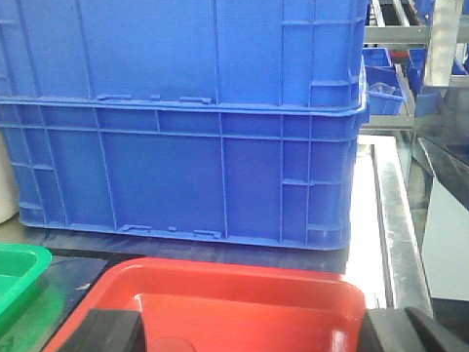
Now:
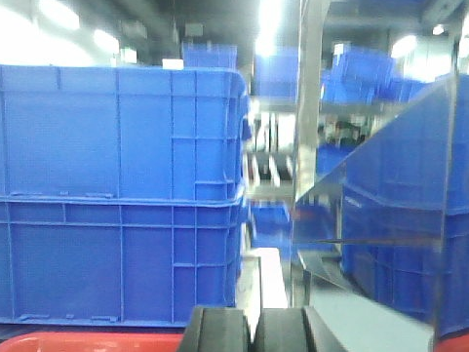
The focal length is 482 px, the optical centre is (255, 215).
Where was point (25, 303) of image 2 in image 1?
[126, 214]
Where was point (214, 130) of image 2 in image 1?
[339, 11]
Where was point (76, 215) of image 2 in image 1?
[170, 123]
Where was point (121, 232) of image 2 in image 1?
[222, 144]
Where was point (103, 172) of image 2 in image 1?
[198, 71]
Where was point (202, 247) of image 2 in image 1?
[317, 162]
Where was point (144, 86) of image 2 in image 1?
out of view
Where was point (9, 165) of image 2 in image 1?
[91, 63]
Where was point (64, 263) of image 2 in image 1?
[162, 175]
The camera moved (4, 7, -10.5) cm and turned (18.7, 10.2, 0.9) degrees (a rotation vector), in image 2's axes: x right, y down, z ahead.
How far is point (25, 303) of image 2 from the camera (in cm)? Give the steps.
Match in image 1: (126, 214)
Lens distortion: small
With the camera's turn undone = (126, 214) rotated by (-18.7, -10.2, -0.9) degrees = (18, 386)
Disparity in y = 386 − 303 = 83 px
Pixels from centre = 386 − 215 = 171 px
Depth = (focal length × move down − pixels from centre × move ahead) ÷ disparity = (482 × 7 − 171 × (-10.5)) ÷ 83 = (3374 − (-1795.5)) ÷ 83 = 5169.5 ÷ 83 = 62.3 cm
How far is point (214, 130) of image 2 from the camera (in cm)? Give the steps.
Match in image 1: (339, 11)
Lens distortion: small
With the camera's turn undone = (339, 11) rotated by (-18.7, -10.2, -0.9) degrees = (247, 181)
Disparity in y = 181 − 130 = 51 px
Pixels from centre = 181 − 215 = -34 px
Depth = (focal length × move down − pixels from centre × move ahead) ÷ disparity = (482 × 7 − (-34) × (-10.5)) ÷ 51 = (3374 − 357) ÷ 51 = 3017 ÷ 51 = 59.2 cm
